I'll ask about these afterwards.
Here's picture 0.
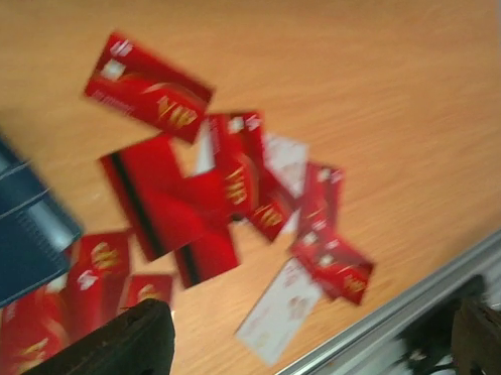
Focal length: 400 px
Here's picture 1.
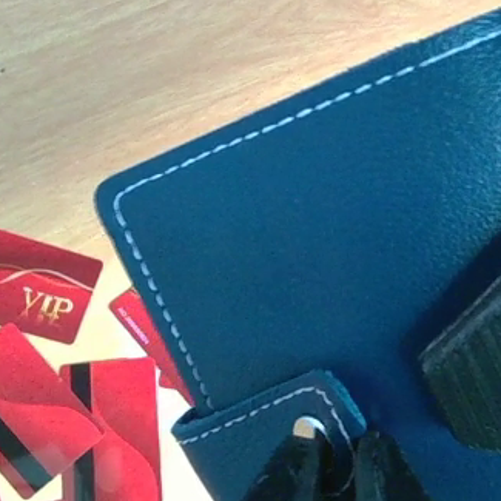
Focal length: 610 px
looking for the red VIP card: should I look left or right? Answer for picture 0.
left
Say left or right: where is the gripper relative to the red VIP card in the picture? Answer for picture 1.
right
